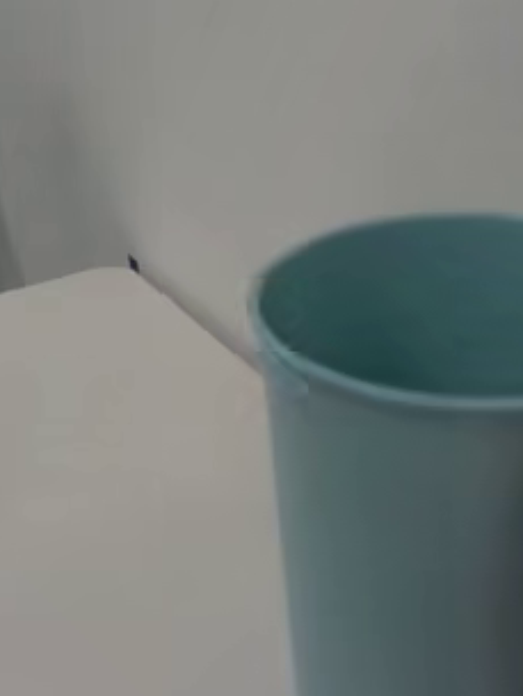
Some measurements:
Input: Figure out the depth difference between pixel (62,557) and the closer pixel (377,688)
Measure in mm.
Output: 206 millimeters.
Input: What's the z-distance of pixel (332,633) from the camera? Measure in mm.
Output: 348 millimeters.
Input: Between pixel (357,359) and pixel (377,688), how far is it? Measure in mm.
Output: 141 millimeters.
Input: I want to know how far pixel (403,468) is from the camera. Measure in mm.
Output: 285 millimeters.
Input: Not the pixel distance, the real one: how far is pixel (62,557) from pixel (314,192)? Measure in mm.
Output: 279 millimeters.
